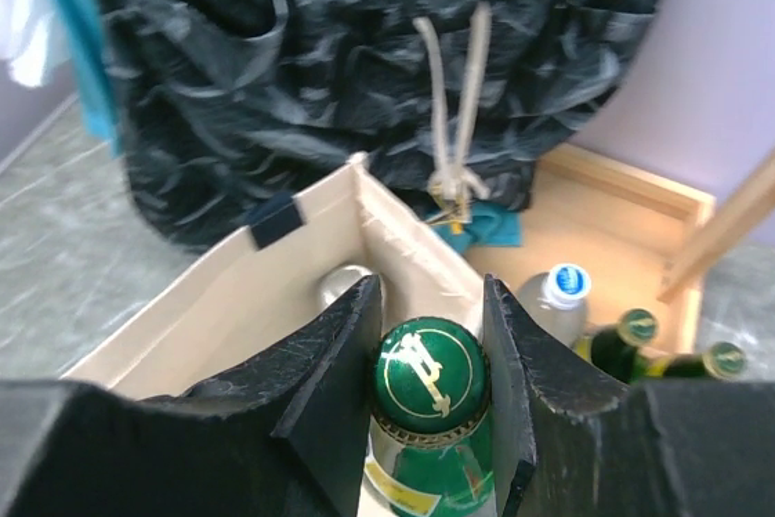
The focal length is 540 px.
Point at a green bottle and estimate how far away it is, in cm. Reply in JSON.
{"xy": [428, 463], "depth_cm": 12.8}
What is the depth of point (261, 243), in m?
0.371
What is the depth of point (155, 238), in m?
0.624
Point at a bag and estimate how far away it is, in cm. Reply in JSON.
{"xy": [268, 55], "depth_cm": 34.7}
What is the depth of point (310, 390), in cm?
8.1
